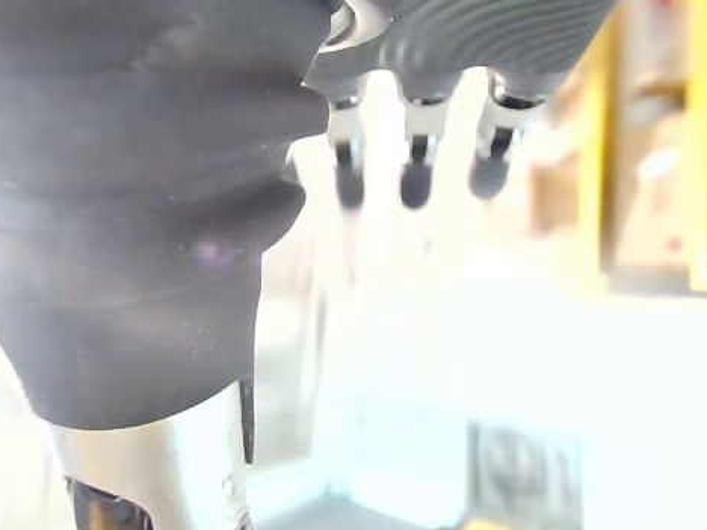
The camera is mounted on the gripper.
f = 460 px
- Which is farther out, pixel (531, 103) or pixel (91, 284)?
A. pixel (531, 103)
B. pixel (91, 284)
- A.
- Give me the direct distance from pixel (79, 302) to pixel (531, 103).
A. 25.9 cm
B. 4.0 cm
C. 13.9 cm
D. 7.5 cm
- C.
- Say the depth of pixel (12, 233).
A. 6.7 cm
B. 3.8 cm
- A.
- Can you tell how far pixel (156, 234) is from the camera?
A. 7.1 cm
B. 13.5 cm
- A.
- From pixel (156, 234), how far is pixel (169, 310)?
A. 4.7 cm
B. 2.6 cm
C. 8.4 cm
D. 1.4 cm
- D.
